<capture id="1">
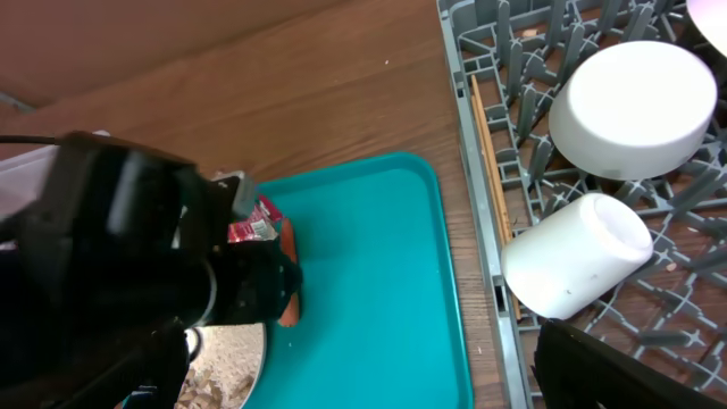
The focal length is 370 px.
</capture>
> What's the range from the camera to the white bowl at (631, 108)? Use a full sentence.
In this image, the depth of the white bowl at (631, 108) is roughly 28.3 centimeters.
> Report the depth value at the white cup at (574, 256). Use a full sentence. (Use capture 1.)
The estimated depth of the white cup at (574, 256) from the camera is 25.2 centimeters.
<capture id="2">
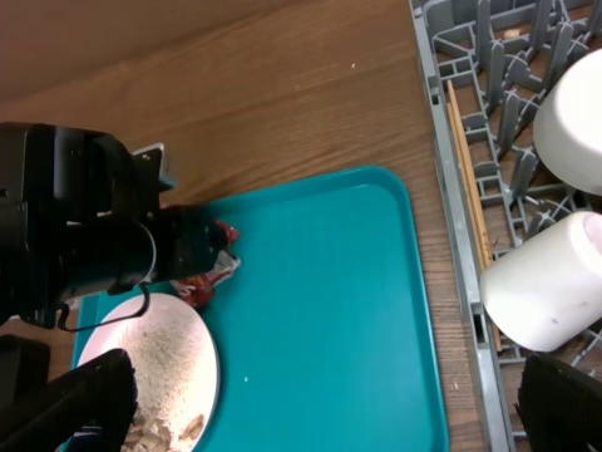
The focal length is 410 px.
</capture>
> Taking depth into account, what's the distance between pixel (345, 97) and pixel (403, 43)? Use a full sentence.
Going straight from pixel (345, 97) to pixel (403, 43) covers 9.4 centimeters.
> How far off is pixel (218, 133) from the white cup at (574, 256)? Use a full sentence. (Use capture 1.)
The segment joining the white cup at (574, 256) and pixel (218, 133) has a length of 50.1 centimeters.
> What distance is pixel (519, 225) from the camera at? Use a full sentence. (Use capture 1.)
Looking through the camera, pixel (519, 225) is about 37.0 centimeters away.
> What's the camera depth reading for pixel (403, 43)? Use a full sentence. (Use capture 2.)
From the lens, pixel (403, 43) is about 47.6 centimeters away.
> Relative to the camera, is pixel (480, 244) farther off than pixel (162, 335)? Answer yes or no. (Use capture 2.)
no
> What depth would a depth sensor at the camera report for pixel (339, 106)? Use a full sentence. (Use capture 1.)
From the lens, pixel (339, 106) is about 50.4 centimeters away.
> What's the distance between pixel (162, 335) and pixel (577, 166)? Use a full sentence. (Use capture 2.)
The Euclidean distance from pixel (162, 335) to pixel (577, 166) measures 43.0 centimeters.
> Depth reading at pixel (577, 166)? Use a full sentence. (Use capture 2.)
The distance between the lens and pixel (577, 166) is 29.0 centimeters.
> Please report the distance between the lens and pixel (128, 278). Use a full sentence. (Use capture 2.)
Pixel (128, 278) has a depth from the camera of 33.3 centimeters.
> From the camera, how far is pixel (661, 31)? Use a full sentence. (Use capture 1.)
Along the camera's viewing axis, pixel (661, 31) is 37.5 centimeters out.
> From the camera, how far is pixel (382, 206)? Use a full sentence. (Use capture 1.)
The distance from the camera to pixel (382, 206) is 42.8 centimeters.
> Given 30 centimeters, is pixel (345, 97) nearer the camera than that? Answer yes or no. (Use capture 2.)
no
